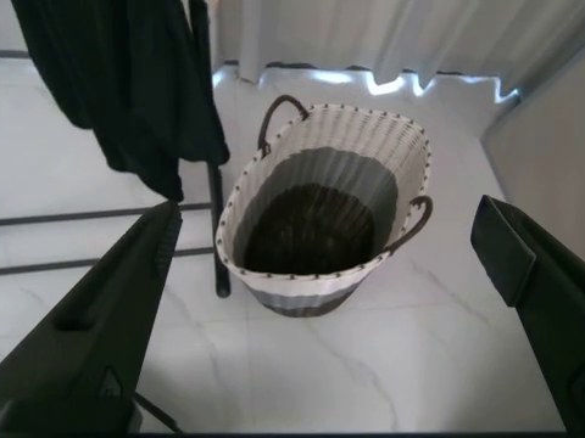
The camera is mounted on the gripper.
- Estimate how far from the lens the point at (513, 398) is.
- The camera is 109.6 cm from the point at (513, 398).
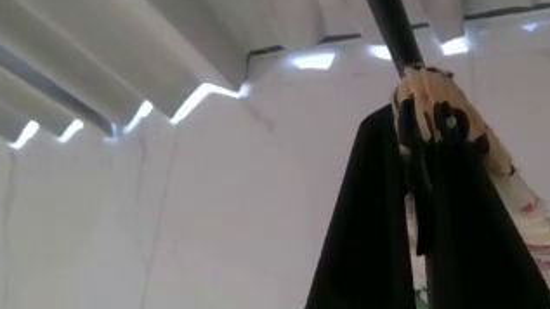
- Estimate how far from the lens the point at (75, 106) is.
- The camera is 155.9 cm from the point at (75, 106).
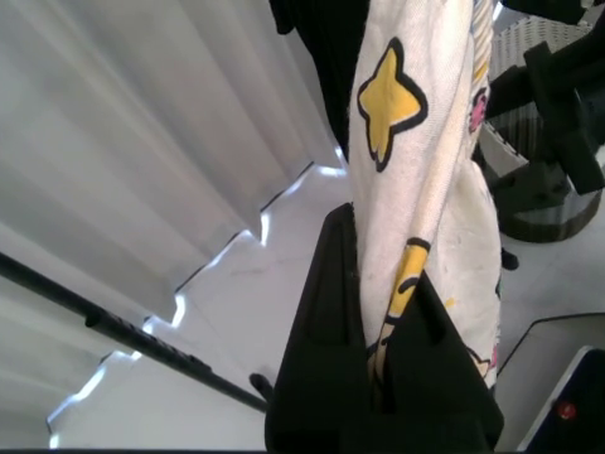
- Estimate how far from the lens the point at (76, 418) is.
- The camera is 136.4 cm from the point at (76, 418).
